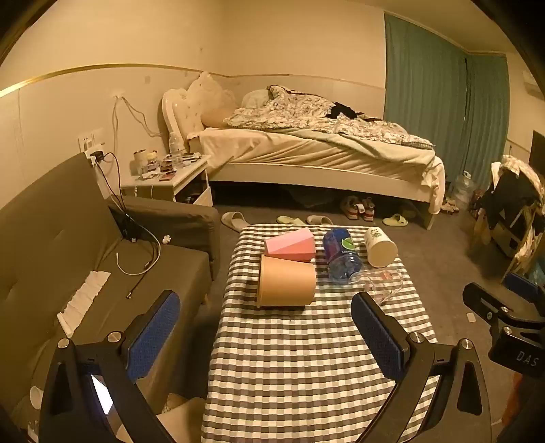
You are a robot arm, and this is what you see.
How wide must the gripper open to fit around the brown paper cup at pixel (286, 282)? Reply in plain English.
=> In reality, the brown paper cup at pixel (286, 282) is 3.5 in wide.
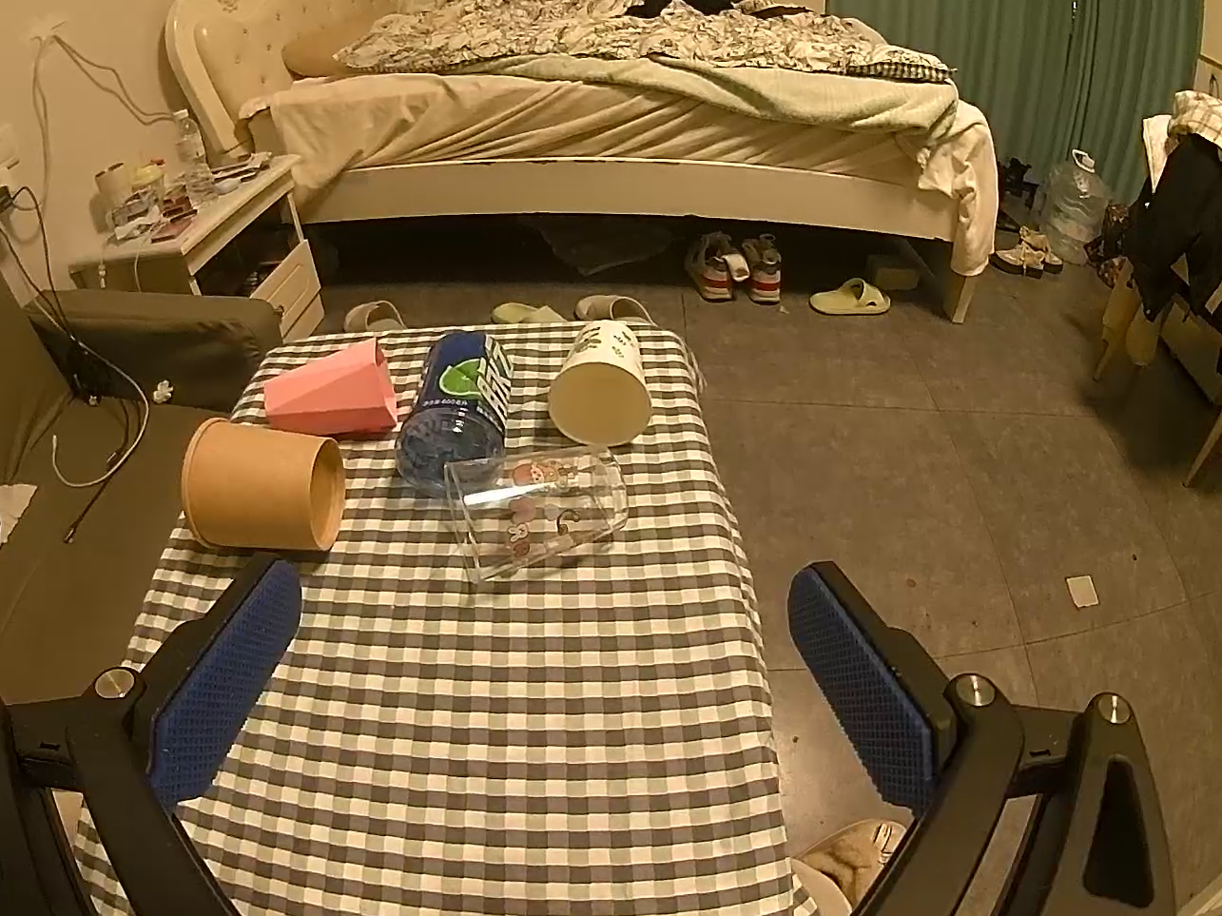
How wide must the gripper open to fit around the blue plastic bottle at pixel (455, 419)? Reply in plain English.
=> In reality, the blue plastic bottle at pixel (455, 419) is 2.4 in wide.
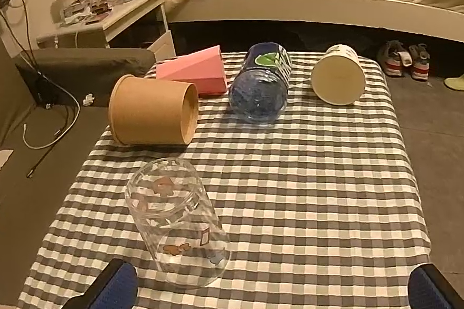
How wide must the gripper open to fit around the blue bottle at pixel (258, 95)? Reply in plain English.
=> In reality, the blue bottle at pixel (258, 95) is 2.5 in wide.
